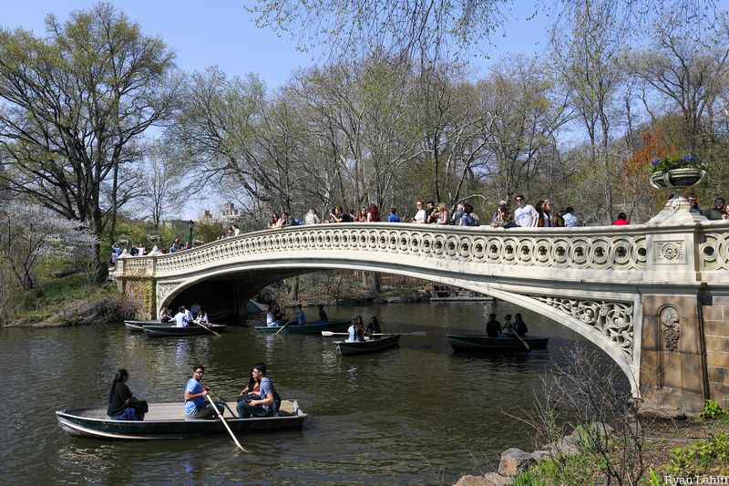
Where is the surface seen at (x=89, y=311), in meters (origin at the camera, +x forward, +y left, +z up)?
(26.61, 12.25, -3.05)

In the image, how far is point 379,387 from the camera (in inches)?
559

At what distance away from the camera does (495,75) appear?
104 feet

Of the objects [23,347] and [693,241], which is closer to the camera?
[693,241]

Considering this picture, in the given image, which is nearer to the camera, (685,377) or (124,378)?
(685,377)

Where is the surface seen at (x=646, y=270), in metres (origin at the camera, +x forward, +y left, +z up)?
(9.27, -4.38, -0.42)

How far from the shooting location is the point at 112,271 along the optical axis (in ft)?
98.6

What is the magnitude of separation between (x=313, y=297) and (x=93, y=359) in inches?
658

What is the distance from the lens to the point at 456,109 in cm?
3138

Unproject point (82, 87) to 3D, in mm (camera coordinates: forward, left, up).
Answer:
(30469, 14396, 7954)

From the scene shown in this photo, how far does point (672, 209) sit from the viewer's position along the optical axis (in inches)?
356

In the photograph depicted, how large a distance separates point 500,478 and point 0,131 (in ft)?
103

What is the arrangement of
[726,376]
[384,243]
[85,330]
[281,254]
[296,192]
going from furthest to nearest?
[296,192]
[85,330]
[281,254]
[384,243]
[726,376]

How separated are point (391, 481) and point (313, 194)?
82.8 ft

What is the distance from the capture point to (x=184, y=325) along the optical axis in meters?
23.0

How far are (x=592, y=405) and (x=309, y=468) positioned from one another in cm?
532

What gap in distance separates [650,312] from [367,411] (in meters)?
5.80

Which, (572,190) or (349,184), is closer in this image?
(572,190)

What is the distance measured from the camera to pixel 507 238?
38.9ft

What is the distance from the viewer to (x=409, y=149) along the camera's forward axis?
2878 centimetres

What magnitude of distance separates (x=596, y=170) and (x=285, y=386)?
17.4m

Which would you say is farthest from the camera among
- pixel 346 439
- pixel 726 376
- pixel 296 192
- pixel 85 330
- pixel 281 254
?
pixel 296 192

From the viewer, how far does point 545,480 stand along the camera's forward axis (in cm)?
568
